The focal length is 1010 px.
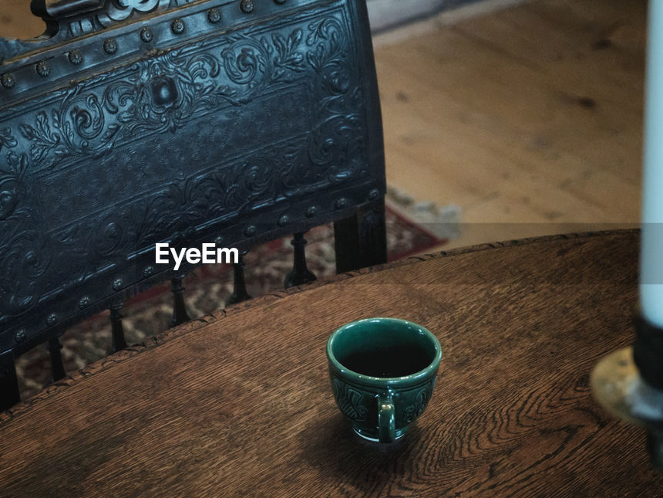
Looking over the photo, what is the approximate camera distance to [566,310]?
36.1 inches

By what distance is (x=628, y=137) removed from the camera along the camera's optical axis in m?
2.79

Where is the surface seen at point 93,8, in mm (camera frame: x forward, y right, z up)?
(939, -223, 226)

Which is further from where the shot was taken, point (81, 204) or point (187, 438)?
point (81, 204)

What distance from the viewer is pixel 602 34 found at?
345 cm

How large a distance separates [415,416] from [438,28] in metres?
2.89

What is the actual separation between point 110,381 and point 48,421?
7 cm

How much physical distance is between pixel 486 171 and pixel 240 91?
5.42 feet

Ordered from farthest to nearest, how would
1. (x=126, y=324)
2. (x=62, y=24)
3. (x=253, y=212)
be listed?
(x=126, y=324) → (x=253, y=212) → (x=62, y=24)

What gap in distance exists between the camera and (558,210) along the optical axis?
246cm

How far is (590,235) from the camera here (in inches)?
40.8

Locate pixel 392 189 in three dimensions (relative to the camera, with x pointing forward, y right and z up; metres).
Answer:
(2.55, 0.15, 0.15)

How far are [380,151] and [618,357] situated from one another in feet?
2.73

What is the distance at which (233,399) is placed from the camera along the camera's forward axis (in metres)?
0.81

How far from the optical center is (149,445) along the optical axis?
2.52 feet

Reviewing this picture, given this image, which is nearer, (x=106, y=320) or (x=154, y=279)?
(x=154, y=279)

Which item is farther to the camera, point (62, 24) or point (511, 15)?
point (511, 15)

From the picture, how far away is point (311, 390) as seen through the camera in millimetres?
817

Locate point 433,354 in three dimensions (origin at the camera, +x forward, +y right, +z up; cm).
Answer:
(76, 8, -8)

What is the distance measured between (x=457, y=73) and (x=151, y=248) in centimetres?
227

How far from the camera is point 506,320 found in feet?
2.97

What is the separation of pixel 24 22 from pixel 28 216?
9.78 ft

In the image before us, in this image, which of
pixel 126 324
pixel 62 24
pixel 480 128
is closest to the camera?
pixel 62 24
